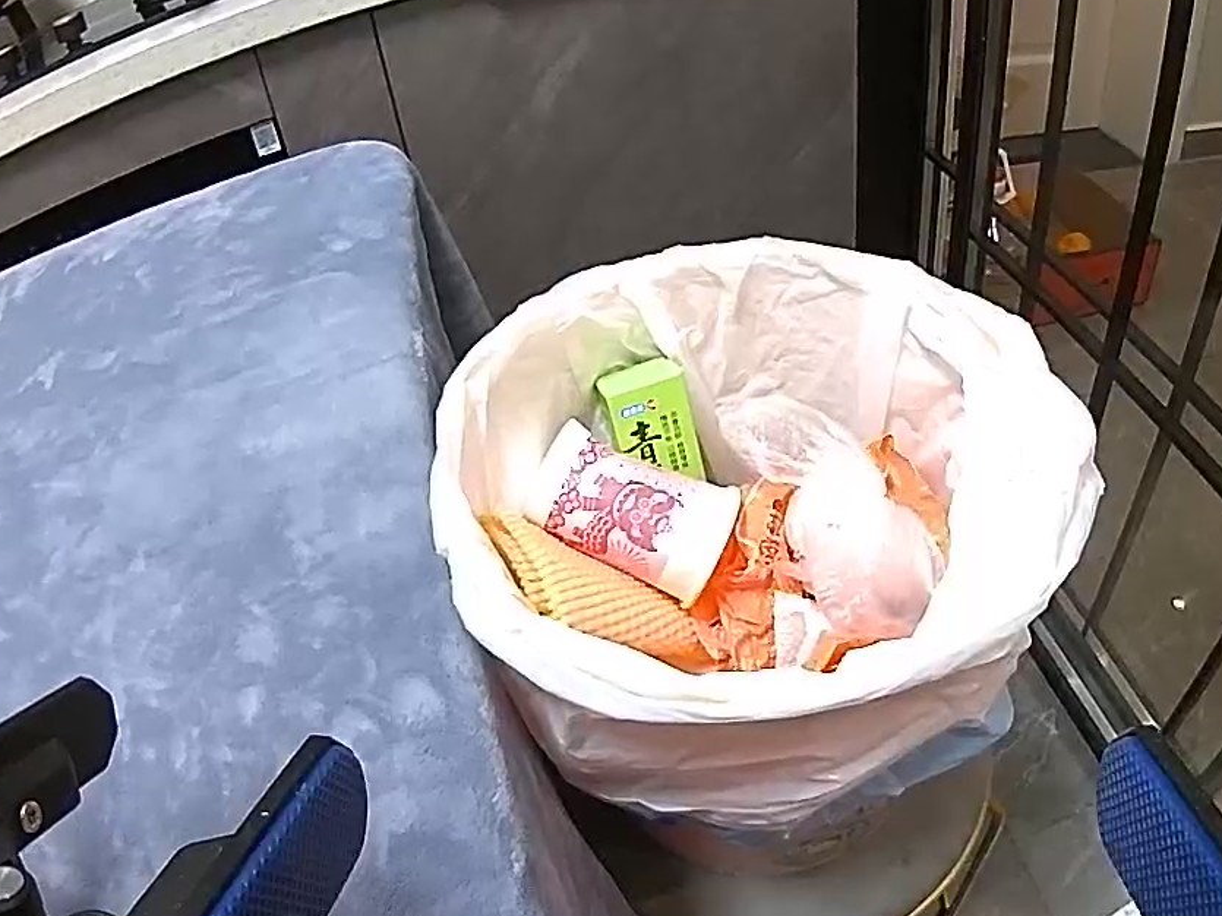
Input: How much length does the pink-printed paper cup have?
Output: 8.6 centimeters or so.
Input: Checking: how far is the green carton at pixel (656,419) from the pink-printed paper cup at pixel (641,521)?
Output: Close to 7.2 centimeters.
Input: check: width of the pink-printed paper cup < 2 centimeters? Yes or no?
Output: No.
Input: What distance is the blue-grey table cloth from the camera at?
Output: 37.2 centimeters from the camera.
Input: How far does the green carton lie from the point of view of this shot?
Output: The camera is 43.5 centimeters from the green carton.
Input: How far away from the viewer does the pink-printed paper cup sit?
Output: 38.1 centimeters, roughly.
